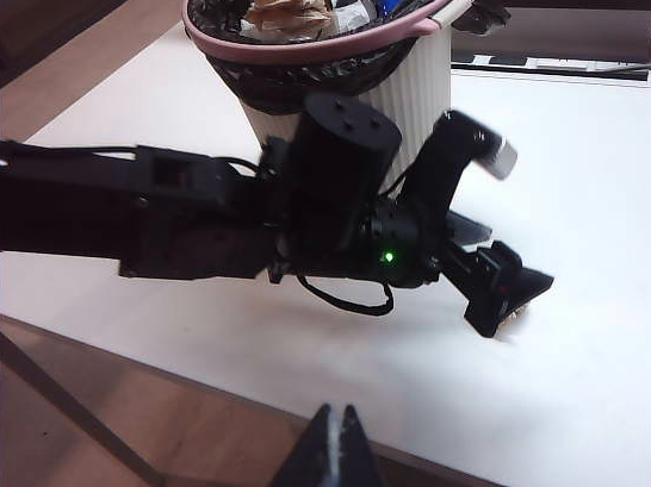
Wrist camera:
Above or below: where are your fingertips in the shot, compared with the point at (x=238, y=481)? above
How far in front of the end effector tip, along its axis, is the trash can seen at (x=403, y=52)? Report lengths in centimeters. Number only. 34.2
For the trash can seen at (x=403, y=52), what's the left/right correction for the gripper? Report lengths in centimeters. right by 1.6
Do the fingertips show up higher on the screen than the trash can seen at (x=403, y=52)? no
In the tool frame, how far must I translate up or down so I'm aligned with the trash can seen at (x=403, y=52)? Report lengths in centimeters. down by 3.7
